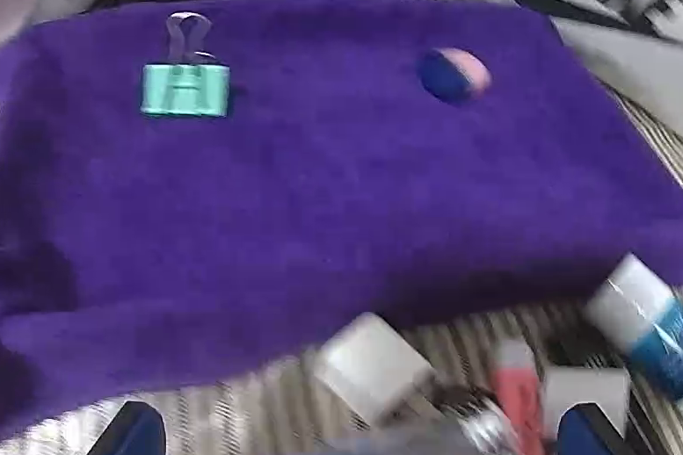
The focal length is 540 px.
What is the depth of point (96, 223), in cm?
21.8
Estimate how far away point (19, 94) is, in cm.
22.2
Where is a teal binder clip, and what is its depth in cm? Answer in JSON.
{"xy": [185, 88], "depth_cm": 25.9}
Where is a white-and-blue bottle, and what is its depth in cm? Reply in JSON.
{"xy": [670, 333], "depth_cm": 19.8}
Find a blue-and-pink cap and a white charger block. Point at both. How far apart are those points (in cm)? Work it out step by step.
Blue-and-pink cap: pixel (455, 73), depth ≈ 29.8 cm
White charger block: pixel (370, 368), depth ≈ 17.7 cm
Gap in the image plane ≈ 15.4 cm
Depth gap = 29.8 - 17.7 = 12.1 cm
Total distance = √(gap in the image plane² + depth gap²) = √(15.4² + 12.1²) = 19.6 cm
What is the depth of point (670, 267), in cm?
23.7
